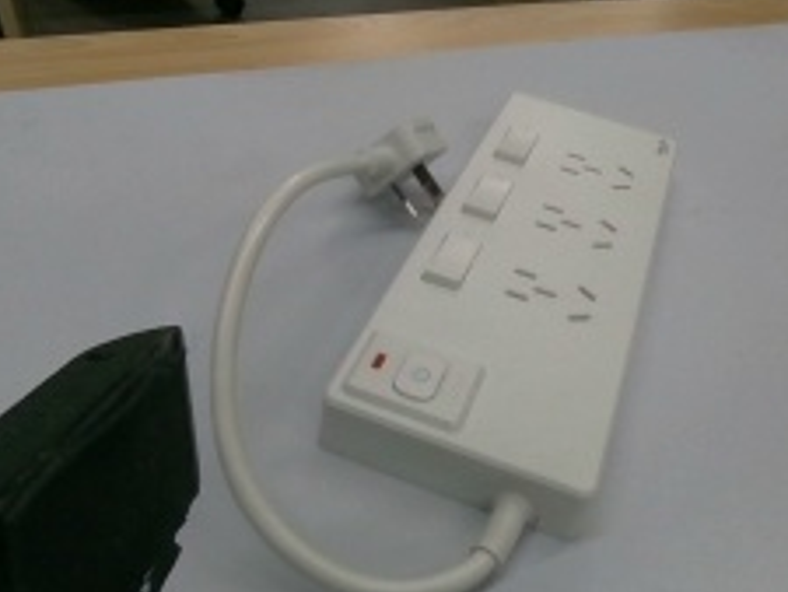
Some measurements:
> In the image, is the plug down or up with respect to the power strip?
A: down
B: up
B
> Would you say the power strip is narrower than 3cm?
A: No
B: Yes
A
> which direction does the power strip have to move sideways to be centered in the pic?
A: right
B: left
B
